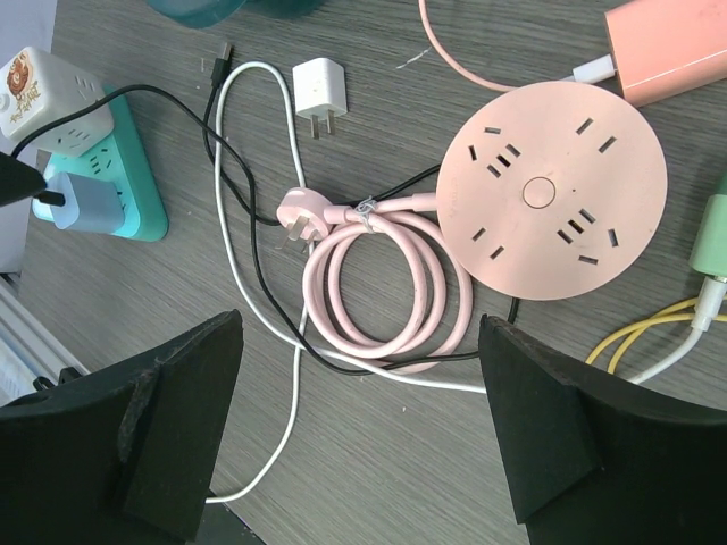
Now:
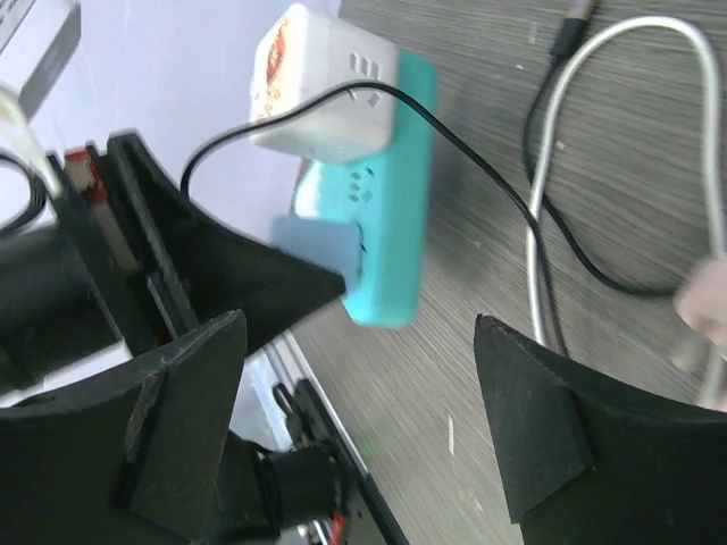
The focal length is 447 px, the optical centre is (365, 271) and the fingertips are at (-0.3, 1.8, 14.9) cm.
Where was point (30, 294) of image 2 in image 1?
out of view
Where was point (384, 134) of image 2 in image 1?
[110, 123]
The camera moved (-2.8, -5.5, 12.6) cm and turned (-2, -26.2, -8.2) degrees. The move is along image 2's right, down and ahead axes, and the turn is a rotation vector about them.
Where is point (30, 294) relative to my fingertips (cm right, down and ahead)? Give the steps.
In image 1: out of view, so can't triangulate
Depth: about 15.2 cm
Right of the camera: about -11.6 cm
Down from the camera: about 0.8 cm
From the fingertips = (right, down, depth) - fingertips = (-11.6, 0.8, 15.2) - (-0.3, 1.8, 14.9) = (-11.3, -1.0, 0.3) cm
Between the fingers? no
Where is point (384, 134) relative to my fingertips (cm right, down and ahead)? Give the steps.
In image 1: (110, 123)
Lens distortion: too large to triangulate
Depth: about 21.8 cm
Right of the camera = (x - centre x) * depth / focal length = (384 - 365) * 21.8 / 447 = 0.9 cm
Down from the camera = (y - centre y) * depth / focal length = (134 - 271) * 21.8 / 447 = -6.7 cm
From the fingertips = (right, down, depth) - fingertips = (0.9, -6.7, 21.8) - (-0.3, 1.8, 14.9) = (1.2, -8.5, 6.9) cm
Between the fingers? no
